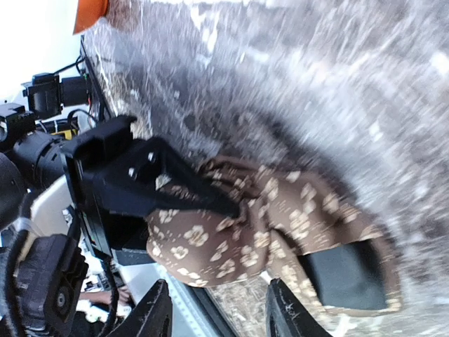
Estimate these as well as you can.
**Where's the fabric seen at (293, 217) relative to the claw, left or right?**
right

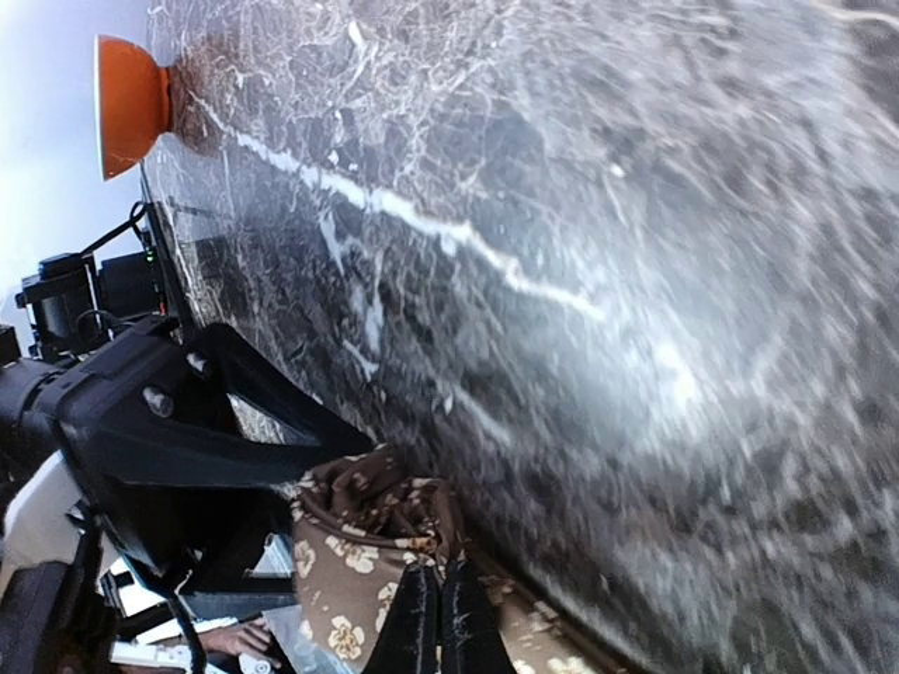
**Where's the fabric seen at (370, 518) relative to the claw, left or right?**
left

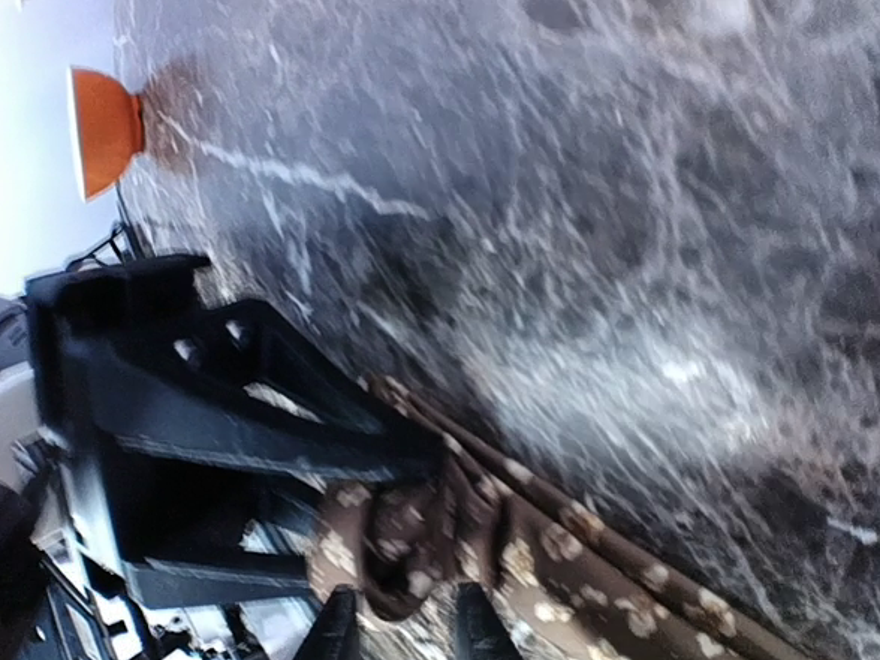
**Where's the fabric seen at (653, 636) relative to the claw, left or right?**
right

